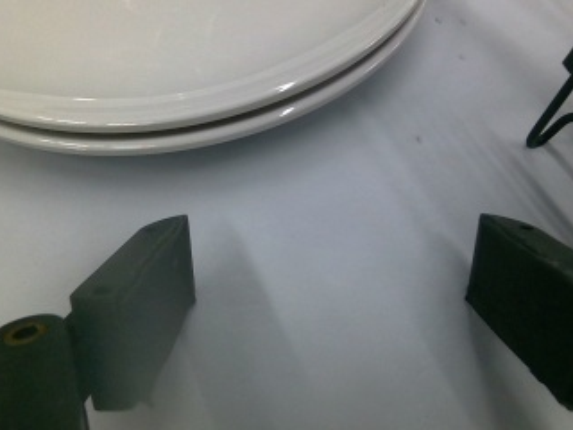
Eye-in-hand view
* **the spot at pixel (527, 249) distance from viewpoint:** 2.7 in
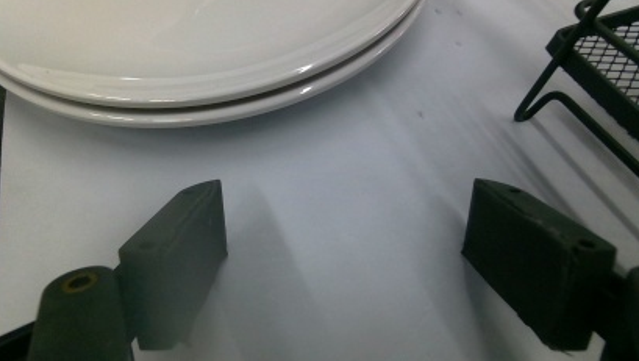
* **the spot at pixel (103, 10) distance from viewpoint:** 6.0 in
